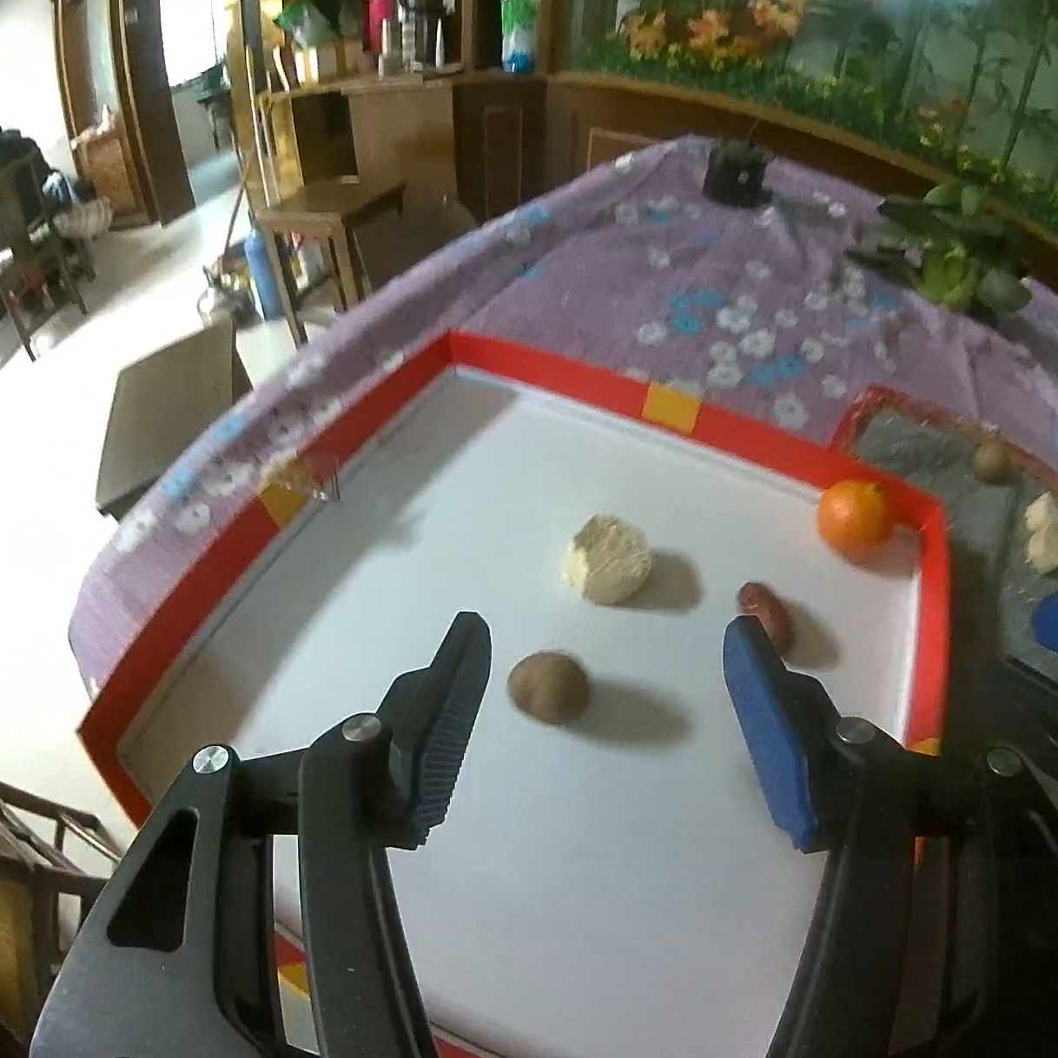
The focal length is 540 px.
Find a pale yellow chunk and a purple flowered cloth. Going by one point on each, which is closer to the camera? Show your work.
Pale yellow chunk: pixel (608, 559), depth ≈ 18.5 cm
Purple flowered cloth: pixel (743, 299), depth ≈ 35.6 cm
Comparison: 18.5 < 35.6
Answer: pale yellow chunk
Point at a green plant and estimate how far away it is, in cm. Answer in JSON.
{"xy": [951, 264], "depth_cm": 36.4}
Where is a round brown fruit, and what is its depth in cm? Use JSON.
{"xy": [549, 687], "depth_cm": 14.8}
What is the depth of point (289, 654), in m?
0.166
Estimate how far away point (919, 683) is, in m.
0.167
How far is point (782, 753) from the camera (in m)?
0.077
